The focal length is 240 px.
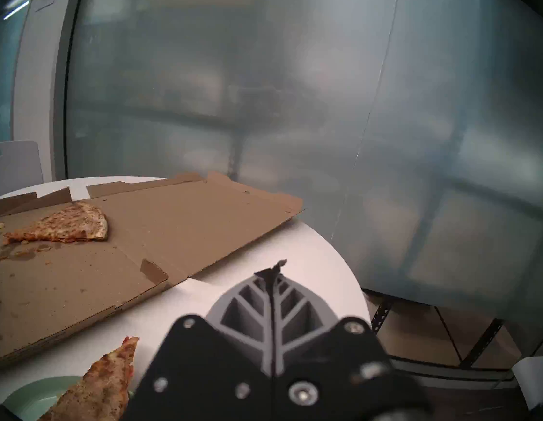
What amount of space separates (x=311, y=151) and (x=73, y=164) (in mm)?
1191

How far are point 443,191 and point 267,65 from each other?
0.727 m

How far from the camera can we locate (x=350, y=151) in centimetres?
77.8

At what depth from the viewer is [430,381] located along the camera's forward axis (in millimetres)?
1026

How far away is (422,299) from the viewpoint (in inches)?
34.68

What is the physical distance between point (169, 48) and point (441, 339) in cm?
201.6

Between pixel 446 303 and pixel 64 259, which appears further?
pixel 446 303

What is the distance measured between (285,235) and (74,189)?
60.1 cm

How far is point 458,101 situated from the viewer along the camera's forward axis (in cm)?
64.6

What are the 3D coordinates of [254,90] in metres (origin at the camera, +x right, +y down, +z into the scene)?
(-0.058, -0.414, 0.790)

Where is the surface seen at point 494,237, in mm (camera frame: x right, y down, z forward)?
(824, 99, 739)

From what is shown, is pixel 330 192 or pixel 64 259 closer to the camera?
pixel 64 259

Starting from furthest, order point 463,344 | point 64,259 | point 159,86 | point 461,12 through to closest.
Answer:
point 463,344
point 159,86
point 461,12
point 64,259

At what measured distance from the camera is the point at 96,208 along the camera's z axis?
1.594 ft

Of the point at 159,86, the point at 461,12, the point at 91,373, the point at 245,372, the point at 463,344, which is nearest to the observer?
the point at 245,372

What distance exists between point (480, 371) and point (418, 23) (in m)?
1.702

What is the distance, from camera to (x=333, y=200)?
84.4 centimetres

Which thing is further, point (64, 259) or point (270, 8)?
point (270, 8)

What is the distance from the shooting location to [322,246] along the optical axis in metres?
0.568

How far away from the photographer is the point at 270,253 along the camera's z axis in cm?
49.3

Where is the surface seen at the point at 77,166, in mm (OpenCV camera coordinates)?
(-993, -230, 1076)

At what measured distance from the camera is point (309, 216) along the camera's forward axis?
88.7cm

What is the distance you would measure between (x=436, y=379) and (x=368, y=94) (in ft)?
4.625
